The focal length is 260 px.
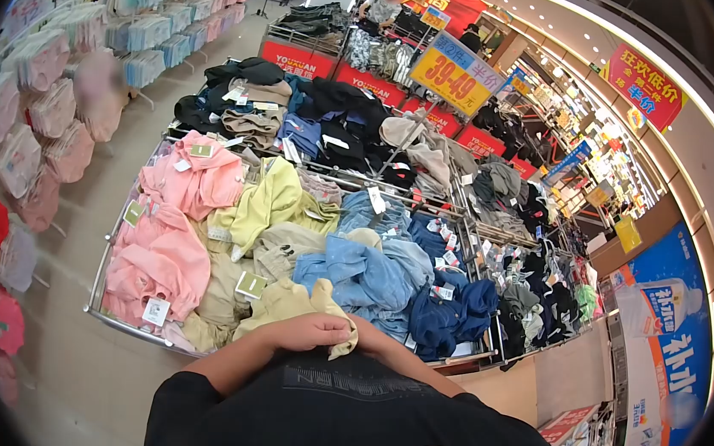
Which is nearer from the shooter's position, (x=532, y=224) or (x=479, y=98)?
(x=479, y=98)

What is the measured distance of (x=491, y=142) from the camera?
2865 millimetres

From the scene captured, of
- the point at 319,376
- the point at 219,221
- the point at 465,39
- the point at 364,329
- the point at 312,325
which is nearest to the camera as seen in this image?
the point at 319,376

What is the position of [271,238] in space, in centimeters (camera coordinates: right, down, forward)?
(-26.1, 4.9, 77.5)

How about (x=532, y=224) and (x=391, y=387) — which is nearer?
(x=391, y=387)

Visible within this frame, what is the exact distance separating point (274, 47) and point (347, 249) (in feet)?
7.312

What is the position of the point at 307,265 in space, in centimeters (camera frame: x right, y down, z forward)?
(-13.3, 11.5, 68.9)

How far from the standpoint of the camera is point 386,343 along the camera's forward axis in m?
0.456

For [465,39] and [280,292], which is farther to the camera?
[465,39]

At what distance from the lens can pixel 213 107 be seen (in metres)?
0.966

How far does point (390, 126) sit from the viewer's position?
1.348 m

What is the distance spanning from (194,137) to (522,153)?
3.531 m

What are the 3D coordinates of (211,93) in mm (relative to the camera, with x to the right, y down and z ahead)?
(-687, -600, 987)

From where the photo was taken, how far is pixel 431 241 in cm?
118.3

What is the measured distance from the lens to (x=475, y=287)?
1.033 meters

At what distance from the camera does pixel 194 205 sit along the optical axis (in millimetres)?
702

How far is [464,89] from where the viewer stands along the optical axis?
2.595ft

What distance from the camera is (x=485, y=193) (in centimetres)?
164.4

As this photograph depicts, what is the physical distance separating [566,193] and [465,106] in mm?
8748

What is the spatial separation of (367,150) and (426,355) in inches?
37.42

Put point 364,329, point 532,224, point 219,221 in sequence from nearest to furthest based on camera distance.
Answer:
point 364,329, point 219,221, point 532,224

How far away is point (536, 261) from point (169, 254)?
1.994 meters

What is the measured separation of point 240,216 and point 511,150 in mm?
3381
